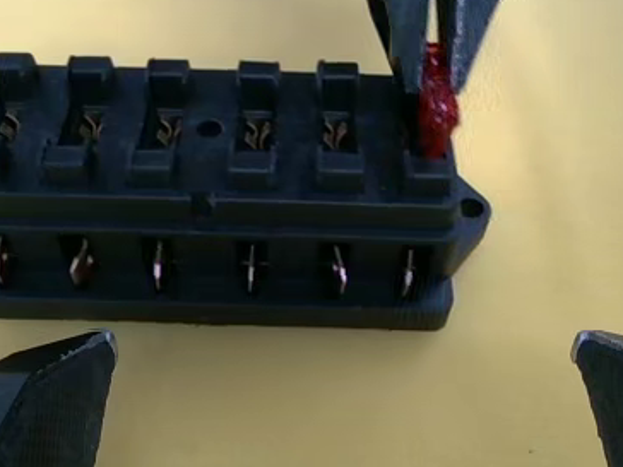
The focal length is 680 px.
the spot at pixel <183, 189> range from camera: 120 millimetres
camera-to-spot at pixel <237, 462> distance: 115 millimetres
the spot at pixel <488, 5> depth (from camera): 114 millimetres
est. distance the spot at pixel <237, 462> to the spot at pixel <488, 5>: 88 millimetres
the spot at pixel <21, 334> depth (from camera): 133 millimetres
